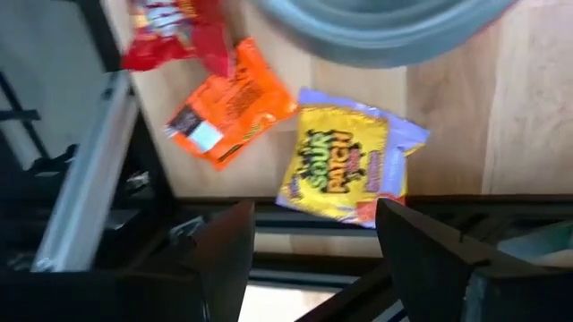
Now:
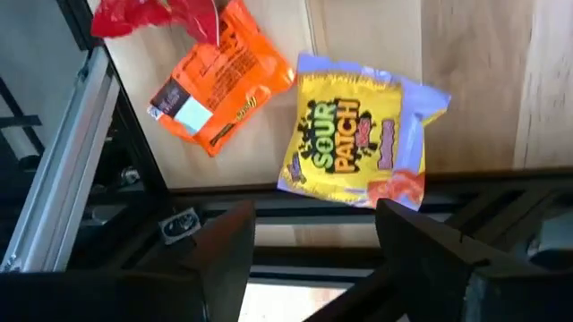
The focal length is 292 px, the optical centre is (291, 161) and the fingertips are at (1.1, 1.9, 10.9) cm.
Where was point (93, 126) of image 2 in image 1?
[115, 141]
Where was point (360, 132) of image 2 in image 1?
[350, 159]
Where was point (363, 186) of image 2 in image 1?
[352, 205]
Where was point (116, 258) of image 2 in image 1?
[132, 262]
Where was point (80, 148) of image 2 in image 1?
[105, 161]
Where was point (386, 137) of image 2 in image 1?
[373, 165]
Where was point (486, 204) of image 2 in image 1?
[458, 223]
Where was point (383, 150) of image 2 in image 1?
[370, 176]
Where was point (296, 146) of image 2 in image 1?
[295, 168]
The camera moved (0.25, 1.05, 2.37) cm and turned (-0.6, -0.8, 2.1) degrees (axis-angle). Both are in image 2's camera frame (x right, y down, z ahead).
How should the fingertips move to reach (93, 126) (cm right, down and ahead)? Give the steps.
Same point in image 1: (115, 141)
Lens distortion: small
Corrected for the turn = (115, 141) rotated by (0.6, 0.8, -2.1) degrees = (120, 144)
Parallax in x = 120 − 93 = 27 px
Pixels from centre = 120 − 291 = -171 px
Depth = (focal length × move right − pixels from centre × move ahead) ÷ parallax = (292 × 0.25 − (-171) × 2.37) ÷ 27 = (73 − (-405.27)) ÷ 27 = 478.27 ÷ 27 = 17.7 cm
Right of the camera ≈ -12.2 cm
Down from the camera ≈ -2.1 cm
Offset = (right, down, depth) − fingertips = (-12.2, -2.1, 17.7) − (1.1, 1.9, 10.9) = (-13.3, -4.0, 6.8) cm
Is that point where the fingertips would close? no
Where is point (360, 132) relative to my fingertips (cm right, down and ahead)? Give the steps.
Same point in image 1: (350, 159)
Lens distortion: small
Corrected for the turn = (350, 159) rotated by (0.6, 0.8, -2.1) degrees = (354, 154)
Parallax in y = 154 − 132 = 22 px
Pixels from centre = 154 − 161 = -7 px
Depth = (focal length × move down − pixels from centre × move ahead) ÷ parallax = (292 × 1.05 − (-7) × 2.37) ÷ 22 = (306.6 − (-16.59)) ÷ 22 = 323.19 ÷ 22 = 14.7 cm
Right of the camera = (x − centre x) × depth ÷ focal length = (360 − 291) × 14.7 ÷ 292 = 3.5 cm
Down from the camera = (y − centre y) × depth ÷ focal length = (132 − 161) × 14.7 ÷ 292 = -1.5 cm
Offset = (right, down, depth) − fingertips = (3.5, -1.5, 14.7) − (1.1, 1.9, 10.9) = (2.4, -3.4, 3.8) cm
Is that point where the fingertips would close? no
